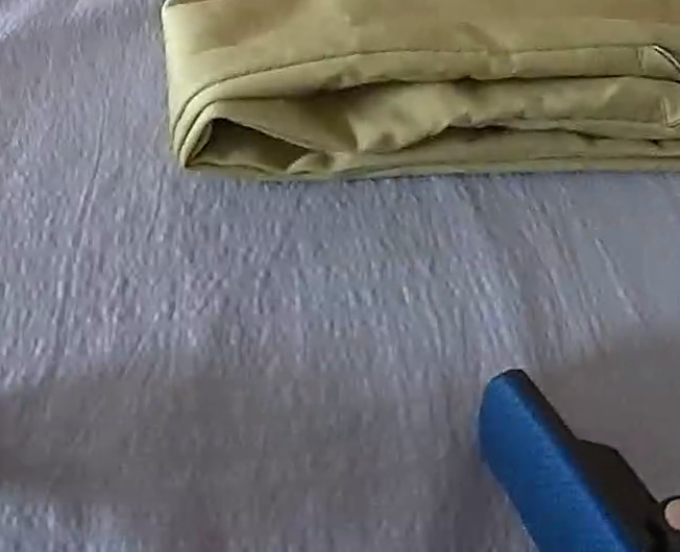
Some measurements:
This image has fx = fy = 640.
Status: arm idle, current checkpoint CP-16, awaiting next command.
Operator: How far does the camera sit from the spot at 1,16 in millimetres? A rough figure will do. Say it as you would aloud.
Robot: one hundred ninety-one millimetres
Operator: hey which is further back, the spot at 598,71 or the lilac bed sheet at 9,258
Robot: the spot at 598,71
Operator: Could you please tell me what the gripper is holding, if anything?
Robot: Nothing that can be seen
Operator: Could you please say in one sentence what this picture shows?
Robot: The picture shows a folded olive-green piece of fabric lying on a pale lilac-grey cloth, with a blue and black gripper part at the lower right.
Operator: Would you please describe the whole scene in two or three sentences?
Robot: A wrinkled, pale lilac-grey cloth fills most of the view, with a shadow across its lower part. A neatly folded olive-green piece of fabric with visible seams lies at the top. A blue and black part, apparently the gripper's, reaches in from the lower right corner.
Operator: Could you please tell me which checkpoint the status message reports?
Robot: CP-16
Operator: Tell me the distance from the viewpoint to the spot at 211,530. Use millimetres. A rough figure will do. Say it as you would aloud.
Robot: one hundred four millimetres
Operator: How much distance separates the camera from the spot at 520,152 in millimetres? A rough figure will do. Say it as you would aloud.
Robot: one hundred sixty-six millimetres
